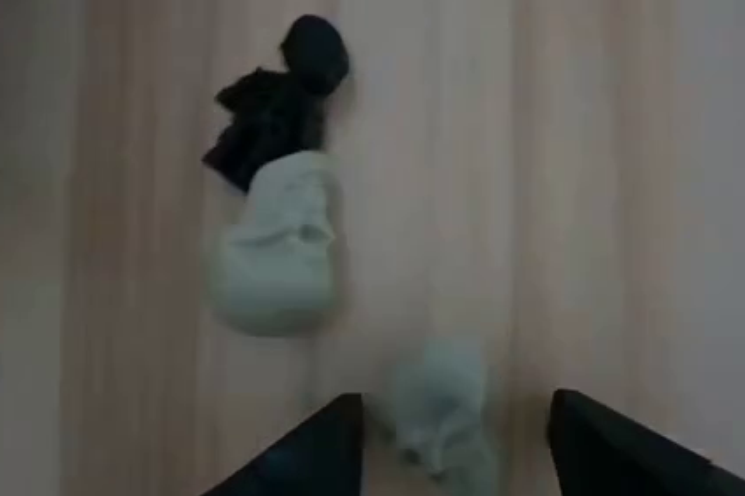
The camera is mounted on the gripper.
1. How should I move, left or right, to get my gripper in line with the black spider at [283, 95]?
left
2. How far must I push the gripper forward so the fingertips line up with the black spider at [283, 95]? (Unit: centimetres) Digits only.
1.7
